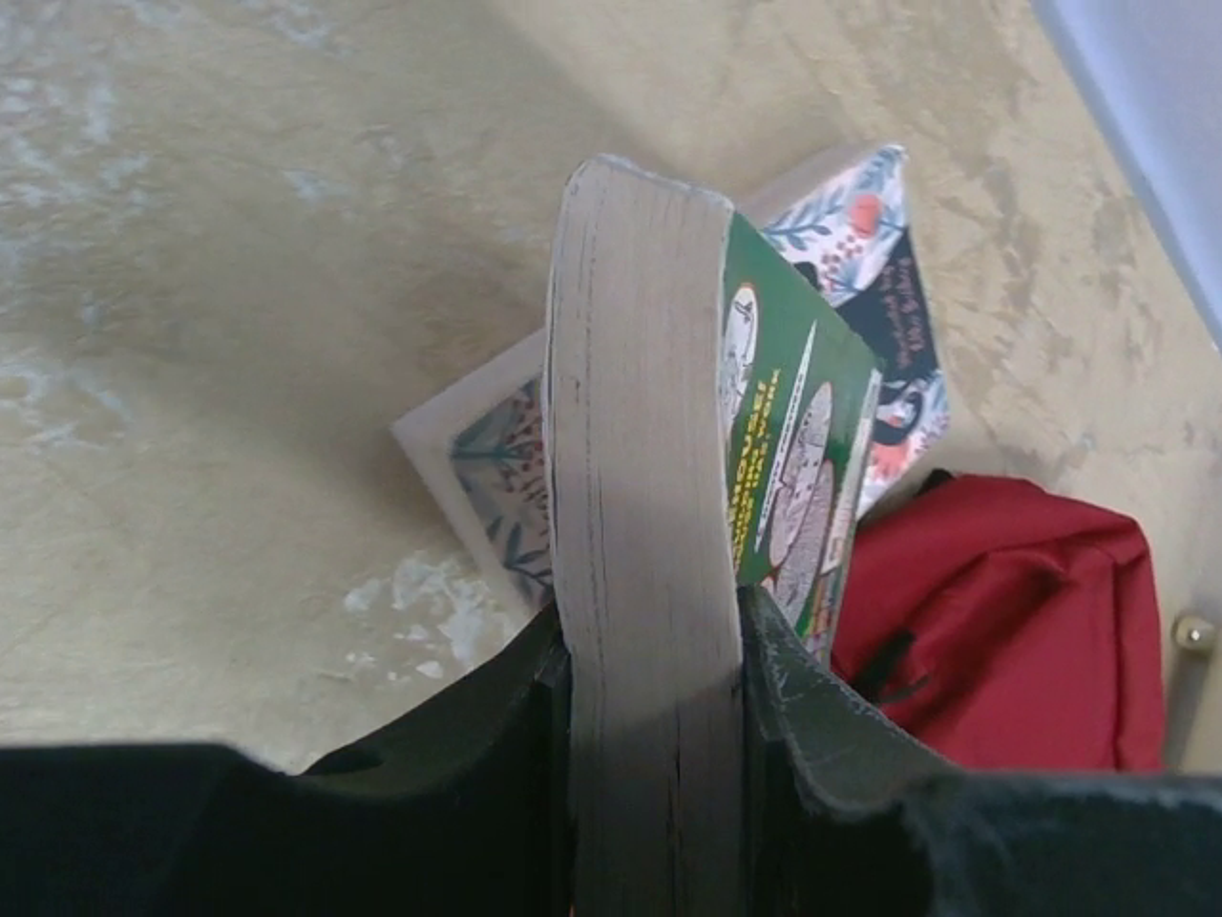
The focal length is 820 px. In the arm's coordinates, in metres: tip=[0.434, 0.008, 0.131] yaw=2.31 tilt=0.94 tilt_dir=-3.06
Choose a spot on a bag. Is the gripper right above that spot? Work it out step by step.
Bag: at (1020, 612)
Going straight down, the gripper lands at: (459, 523)
Offset right in the image ≈ 0.248 m
Offset up in the image ≈ -0.069 m
Image right, in the arm's axes = (cos(yaw), sin(yaw)) = (cos(2.31), sin(2.31)) = (-0.674, 0.739)
Image up, in the arm's axes = (-sin(yaw), cos(yaw)) = (-0.739, -0.674)
Move = offset right * image right + offset up * image up = 0.248 * (-0.674, 0.739) + (-0.069) * (-0.739, -0.674) = (-0.116, 0.230) m
New position = tip + move = (0.434, 0.008) + (-0.116, 0.230) = (0.318, 0.238) m
Distance to move = sqrt((-0.116)^2 + 0.230^2) = 0.258 m
Lined up (within 0.02 m)? 0.258 >= 0.02, so no
